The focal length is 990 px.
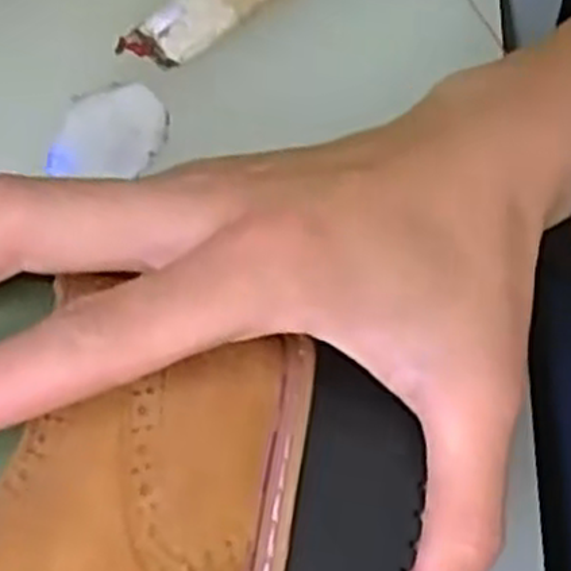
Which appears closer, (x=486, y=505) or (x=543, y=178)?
(x=486, y=505)

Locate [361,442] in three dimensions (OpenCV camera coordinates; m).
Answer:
(0.019, 0.039, 0.250)

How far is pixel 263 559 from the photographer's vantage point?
0.767 ft

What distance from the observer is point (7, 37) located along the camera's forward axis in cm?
43.6

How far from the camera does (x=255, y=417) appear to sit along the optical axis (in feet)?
0.816

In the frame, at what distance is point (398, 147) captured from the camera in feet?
0.878

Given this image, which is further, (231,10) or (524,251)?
(231,10)

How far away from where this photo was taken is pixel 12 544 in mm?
229

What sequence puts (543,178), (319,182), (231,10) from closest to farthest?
(319,182) < (543,178) < (231,10)

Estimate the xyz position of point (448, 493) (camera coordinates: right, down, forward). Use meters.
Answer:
(0.040, 0.050, 0.242)

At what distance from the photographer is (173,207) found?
0.802ft

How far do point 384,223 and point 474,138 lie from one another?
0.156ft

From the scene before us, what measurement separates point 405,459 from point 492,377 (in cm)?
3.0

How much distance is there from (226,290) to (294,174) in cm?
3.8

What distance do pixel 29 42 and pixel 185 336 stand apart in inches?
10.06

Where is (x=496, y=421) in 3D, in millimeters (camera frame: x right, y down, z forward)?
(53, 34, 245)

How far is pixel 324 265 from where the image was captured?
0.777ft

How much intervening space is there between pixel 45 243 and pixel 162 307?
38 mm

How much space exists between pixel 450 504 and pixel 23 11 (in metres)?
0.302

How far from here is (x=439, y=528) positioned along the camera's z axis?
240mm

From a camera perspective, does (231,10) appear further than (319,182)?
Yes

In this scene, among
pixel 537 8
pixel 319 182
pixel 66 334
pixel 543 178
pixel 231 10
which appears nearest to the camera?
pixel 66 334

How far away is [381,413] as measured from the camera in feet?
0.836
